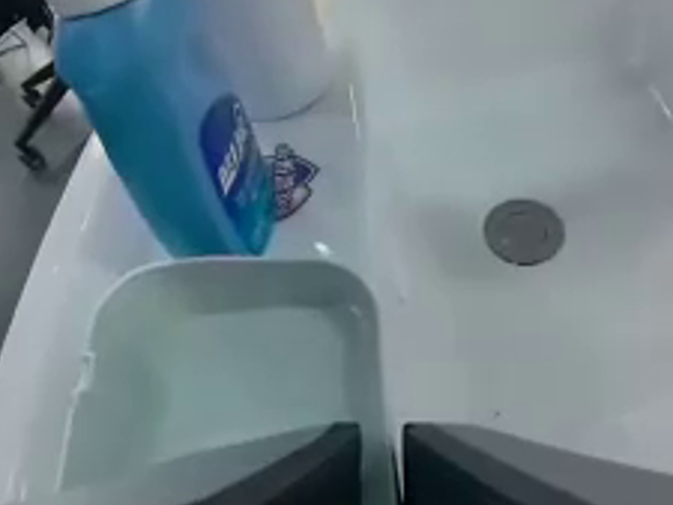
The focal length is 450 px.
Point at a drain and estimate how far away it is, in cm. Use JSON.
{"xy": [521, 234], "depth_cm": 33.0}
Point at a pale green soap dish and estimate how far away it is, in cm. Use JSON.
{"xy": [201, 383], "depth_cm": 12.0}
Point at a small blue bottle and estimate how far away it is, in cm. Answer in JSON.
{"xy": [142, 97], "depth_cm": 9.3}
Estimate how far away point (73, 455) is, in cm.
8.9
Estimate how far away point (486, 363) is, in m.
0.28
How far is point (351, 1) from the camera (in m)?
0.34
